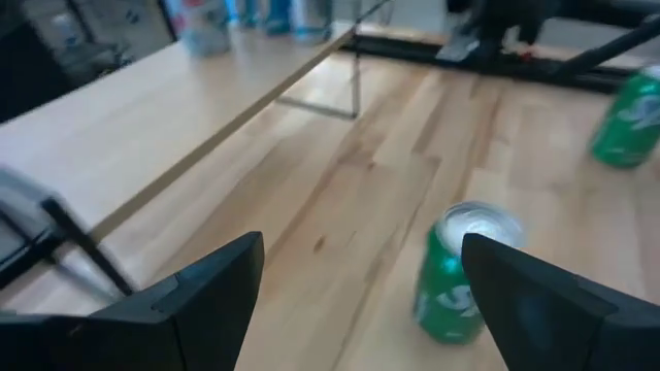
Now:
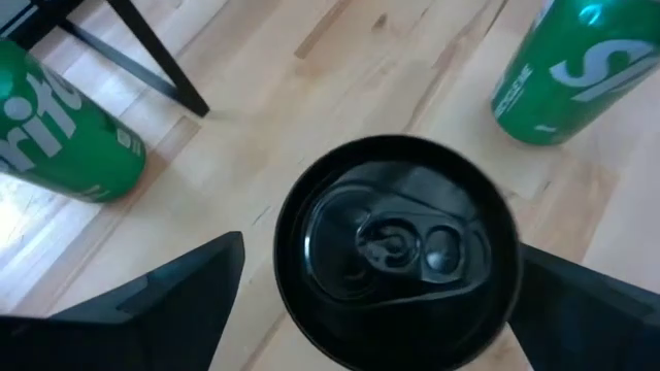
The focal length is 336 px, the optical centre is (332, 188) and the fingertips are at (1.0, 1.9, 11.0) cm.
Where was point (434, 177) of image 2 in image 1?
out of view
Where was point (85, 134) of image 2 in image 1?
out of view
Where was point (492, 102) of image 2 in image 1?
[412, 308]
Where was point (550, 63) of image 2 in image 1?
[436, 293]
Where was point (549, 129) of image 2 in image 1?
[456, 334]
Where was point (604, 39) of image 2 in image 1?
[460, 283]
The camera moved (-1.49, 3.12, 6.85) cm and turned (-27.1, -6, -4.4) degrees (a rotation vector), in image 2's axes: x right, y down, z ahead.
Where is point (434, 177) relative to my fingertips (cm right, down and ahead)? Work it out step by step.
Same point in image 1: out of view, so can't triangulate
Estimated depth ≈ 9.2 cm
Right of the camera = (x − centre x) × depth ÷ focal length = (434 − 332) × 9.2 ÷ 336 = 2.8 cm
Down from the camera = (y − centre y) × depth ÷ focal length = (177 − 188) × 9.2 ÷ 336 = -0.3 cm
From the fingertips = (right, down, depth) − fingertips = (2.8, -0.3, 9.2) − (1.0, 1.9, 11.0) = (1.8, -2.2, -1.8) cm
Between the fingers? no
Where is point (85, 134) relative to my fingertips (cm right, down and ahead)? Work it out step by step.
Same point in image 1: out of view, so can't triangulate
Estimated depth ≈ 20.0 cm
Right of the camera ≈ -15.0 cm
Down from the camera ≈ -3.3 cm
From the fingertips = (right, down, depth) − fingertips = (-15.0, -3.3, 20.0) − (1.0, 1.9, 11.0) = (-16.0, -5.2, 9.0) cm
Between the fingers? no
